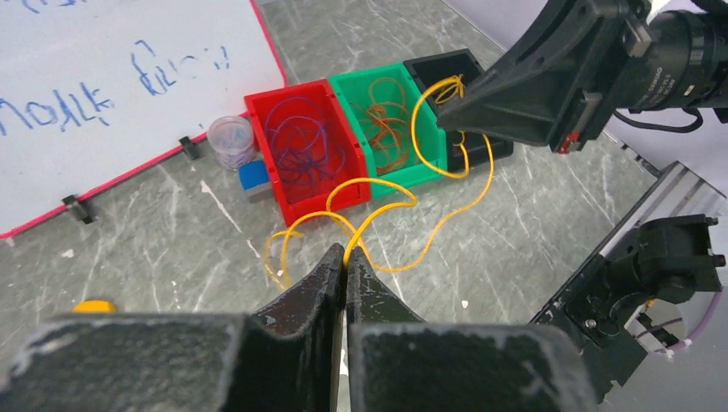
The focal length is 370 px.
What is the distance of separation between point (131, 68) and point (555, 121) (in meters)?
0.468

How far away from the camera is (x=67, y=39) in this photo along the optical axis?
405 mm

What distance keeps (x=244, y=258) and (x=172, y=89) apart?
237mm

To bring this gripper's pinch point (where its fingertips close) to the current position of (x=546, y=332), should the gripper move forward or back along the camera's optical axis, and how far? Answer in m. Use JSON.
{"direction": "back", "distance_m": 0.115}

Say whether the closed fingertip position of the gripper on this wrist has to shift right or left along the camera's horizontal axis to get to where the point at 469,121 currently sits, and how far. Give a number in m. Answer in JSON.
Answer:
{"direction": "right", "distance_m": 0.084}

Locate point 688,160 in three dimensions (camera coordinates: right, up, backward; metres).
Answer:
(0.564, 0.082, -0.636)

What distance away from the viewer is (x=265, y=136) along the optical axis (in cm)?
49.3

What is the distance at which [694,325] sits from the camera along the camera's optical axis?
0.510 meters

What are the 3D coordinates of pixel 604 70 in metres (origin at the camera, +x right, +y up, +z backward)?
(0.140, 0.080, -0.213)

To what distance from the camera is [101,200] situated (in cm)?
48.8

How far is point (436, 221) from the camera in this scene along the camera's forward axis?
53.6 centimetres

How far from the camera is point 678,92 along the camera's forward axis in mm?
219

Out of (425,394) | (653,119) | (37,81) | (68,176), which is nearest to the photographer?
(425,394)

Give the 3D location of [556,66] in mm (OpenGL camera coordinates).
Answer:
(115, 84, -218)

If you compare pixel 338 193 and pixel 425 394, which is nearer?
pixel 425 394

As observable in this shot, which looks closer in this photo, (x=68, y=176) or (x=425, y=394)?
(x=425, y=394)

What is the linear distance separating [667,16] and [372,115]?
0.396 meters

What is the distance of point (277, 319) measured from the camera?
0.076 m

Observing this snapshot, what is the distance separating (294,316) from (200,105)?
1.624 ft

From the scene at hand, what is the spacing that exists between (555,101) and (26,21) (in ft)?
1.687

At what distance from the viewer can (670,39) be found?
0.680 ft

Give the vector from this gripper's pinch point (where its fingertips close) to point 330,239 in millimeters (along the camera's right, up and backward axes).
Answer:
(-37, -25, -355)

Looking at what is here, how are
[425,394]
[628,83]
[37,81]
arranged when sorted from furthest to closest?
[37,81]
[628,83]
[425,394]

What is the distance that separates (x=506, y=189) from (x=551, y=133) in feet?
1.095

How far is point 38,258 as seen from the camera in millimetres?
446

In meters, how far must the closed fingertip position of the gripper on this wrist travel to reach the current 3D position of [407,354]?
0.118

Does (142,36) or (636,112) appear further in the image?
(142,36)
